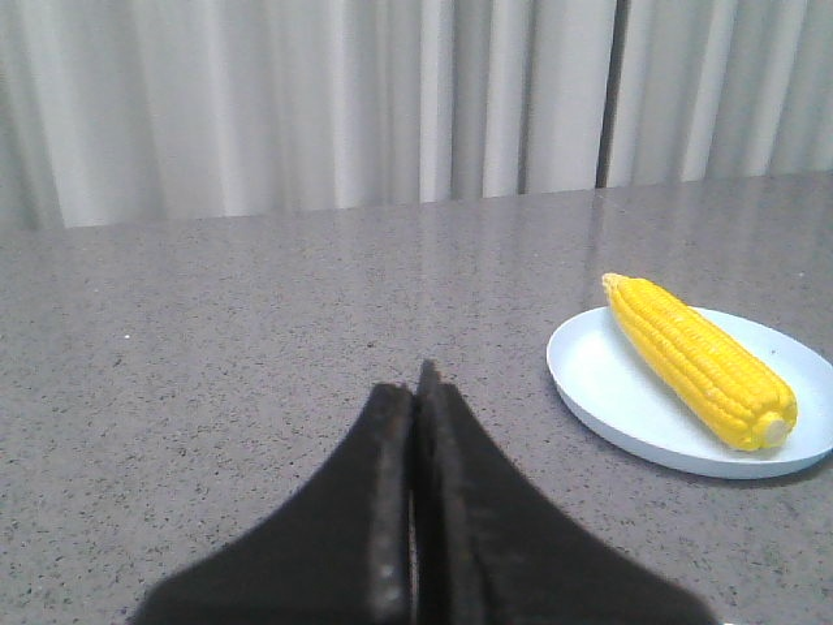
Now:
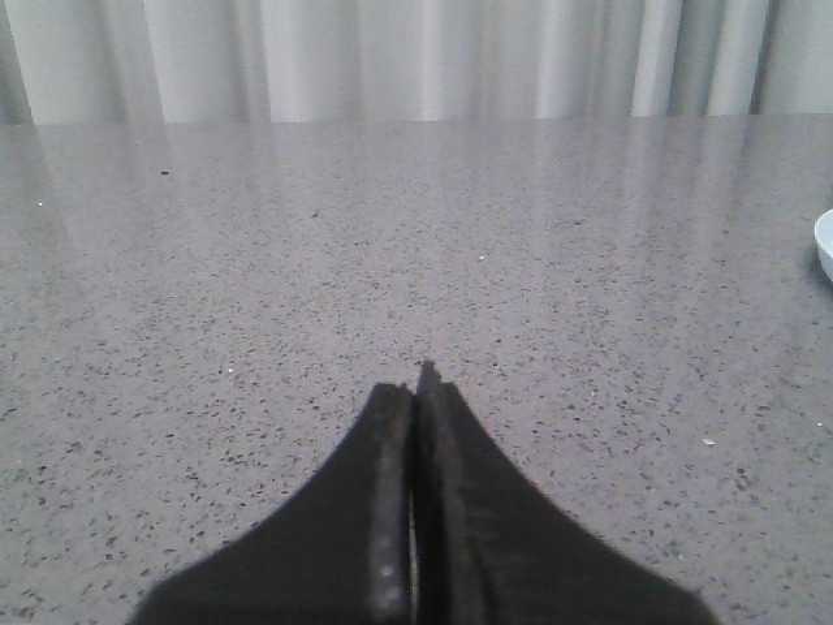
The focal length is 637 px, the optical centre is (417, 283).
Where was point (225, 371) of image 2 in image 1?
[35, 588]
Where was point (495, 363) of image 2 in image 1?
hidden
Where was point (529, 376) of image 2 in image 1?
hidden
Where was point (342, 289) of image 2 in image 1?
[150, 462]
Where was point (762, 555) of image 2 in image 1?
out of view
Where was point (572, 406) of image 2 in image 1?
hidden
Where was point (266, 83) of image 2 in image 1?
[54, 189]
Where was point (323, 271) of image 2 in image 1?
[129, 439]
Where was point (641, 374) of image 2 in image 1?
hidden
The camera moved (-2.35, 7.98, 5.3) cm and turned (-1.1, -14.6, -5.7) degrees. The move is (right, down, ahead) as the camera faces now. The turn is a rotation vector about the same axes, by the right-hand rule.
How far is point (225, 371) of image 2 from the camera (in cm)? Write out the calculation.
In image 1: (35, 588)
Lens distortion: small
Without the rotation = (35, 588) rotated by (1.1, 14.6, 5.7) degrees = (209, 513)
Disparity in y = 513 - 371 = 142 px
Pixels from centre = 513 - 283 = 230 px
Depth = (focal length * move down - pixels from centre * move ahead) / disparity = (637 * 7.98 - 230 * 5.3) / 142 = (5083.26 - 1219) / 142 = 3864.26 / 142 = 27.2 cm
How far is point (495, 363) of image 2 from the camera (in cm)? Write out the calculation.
In image 1: hidden, so can't triangulate
Depth ≈ 27.4 cm
